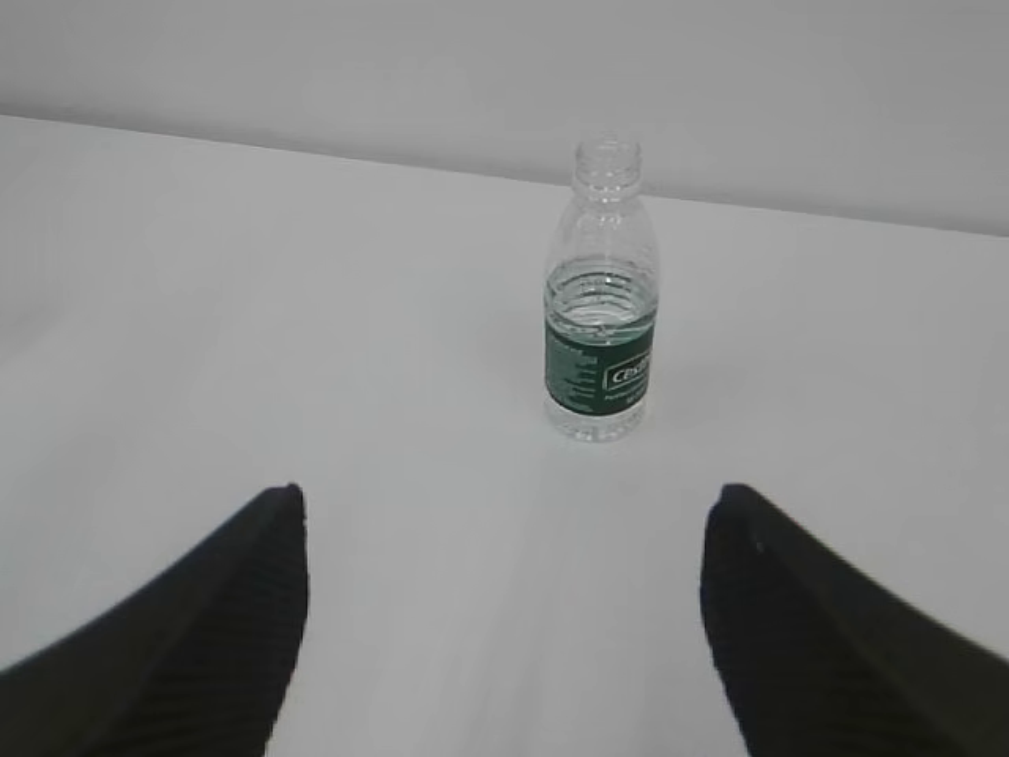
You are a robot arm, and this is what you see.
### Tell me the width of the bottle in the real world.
5.7 centimetres

